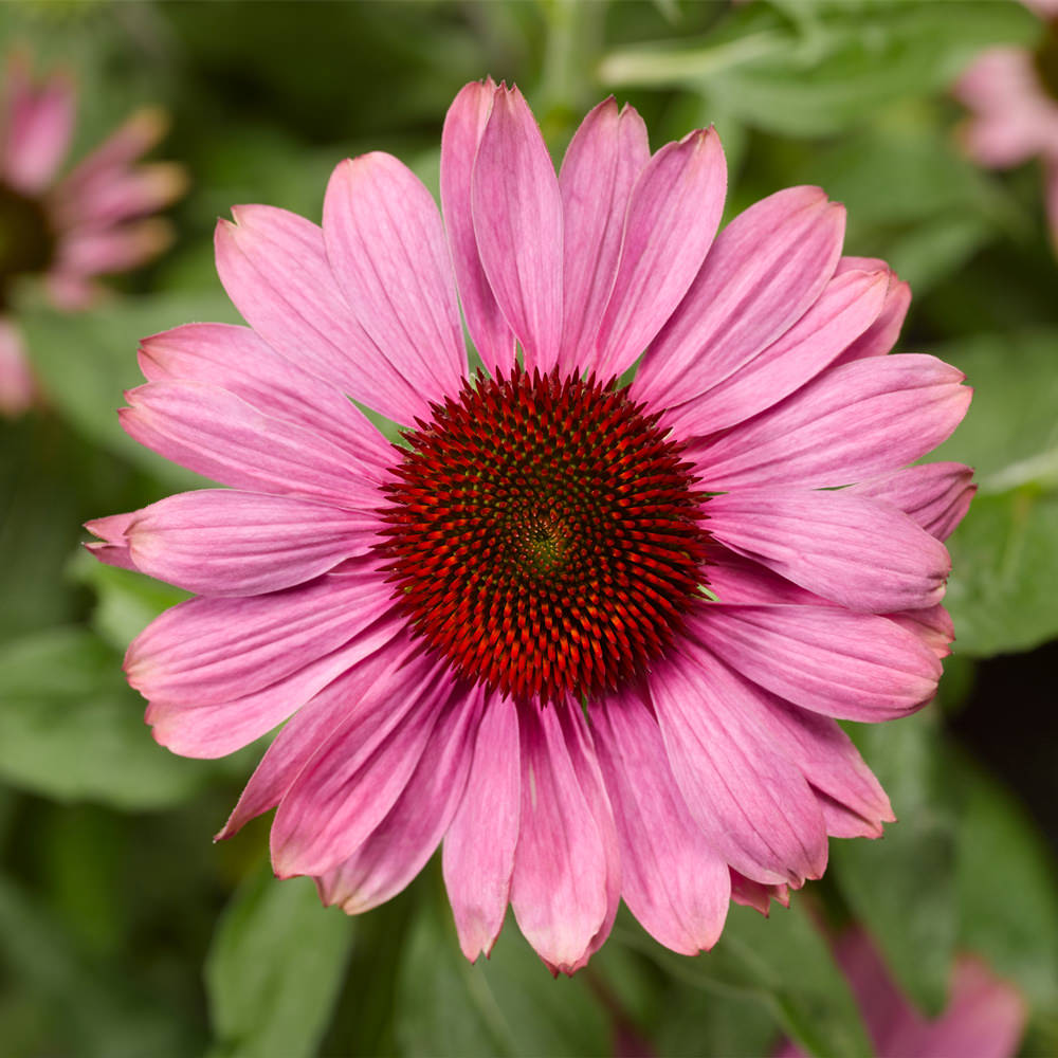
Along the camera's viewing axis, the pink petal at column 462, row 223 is 7.0 inches out.
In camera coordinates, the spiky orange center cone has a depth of 7.4 inches.
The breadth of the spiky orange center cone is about 1.4 inches.
